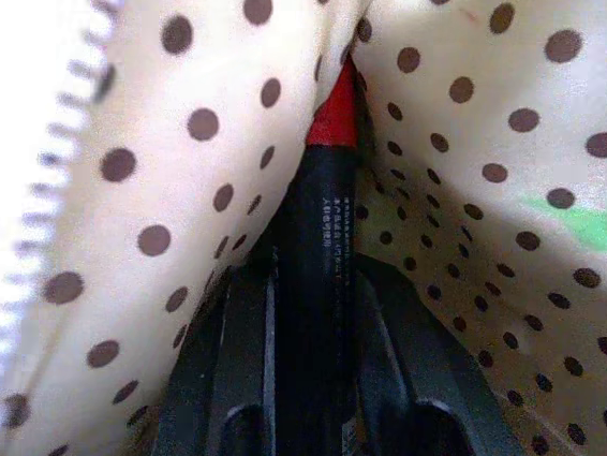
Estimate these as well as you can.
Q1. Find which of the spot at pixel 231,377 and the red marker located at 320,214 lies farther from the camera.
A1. red marker located at 320,214

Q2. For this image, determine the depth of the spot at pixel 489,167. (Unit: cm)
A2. 7.2

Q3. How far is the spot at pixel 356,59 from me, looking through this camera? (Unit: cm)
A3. 8.1

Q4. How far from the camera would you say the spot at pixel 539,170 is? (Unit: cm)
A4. 6.8

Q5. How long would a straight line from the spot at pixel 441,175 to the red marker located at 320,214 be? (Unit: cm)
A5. 2.4

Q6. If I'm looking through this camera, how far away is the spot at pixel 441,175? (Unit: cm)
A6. 8.1

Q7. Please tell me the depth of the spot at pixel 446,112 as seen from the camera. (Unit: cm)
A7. 7.3

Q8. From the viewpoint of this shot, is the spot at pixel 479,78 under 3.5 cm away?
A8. no

